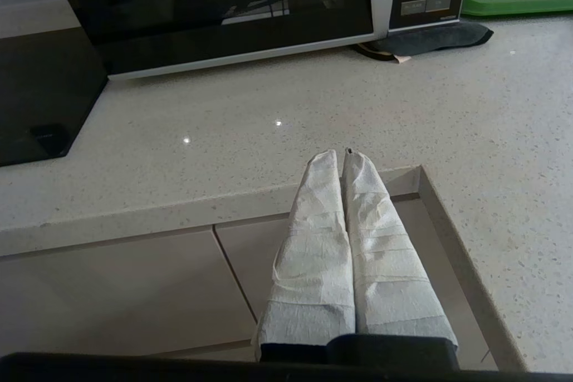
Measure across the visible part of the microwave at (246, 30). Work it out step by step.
Actual size ≈ 41.3 cm
Edges: (84, 30), (407, 30)
Size in the image = 407 − 84 = 323 px
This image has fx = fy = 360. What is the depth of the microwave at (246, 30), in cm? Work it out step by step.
Depth = focal length × actual size / size in the image = 360 × 41.3 / 323 = 46.0 cm
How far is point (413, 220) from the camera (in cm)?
36.5
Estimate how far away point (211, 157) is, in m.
0.381
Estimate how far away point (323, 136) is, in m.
0.390
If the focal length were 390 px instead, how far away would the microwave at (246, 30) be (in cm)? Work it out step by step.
Depth = focal length × actual size / size in the image = 390 × 41.3 / 323 = 49.9 cm
